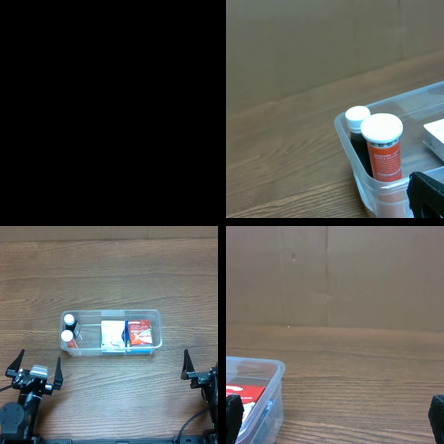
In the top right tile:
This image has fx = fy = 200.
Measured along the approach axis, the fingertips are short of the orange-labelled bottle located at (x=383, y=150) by 5.4cm.
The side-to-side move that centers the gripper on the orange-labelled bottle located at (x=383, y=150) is 5.6cm right.
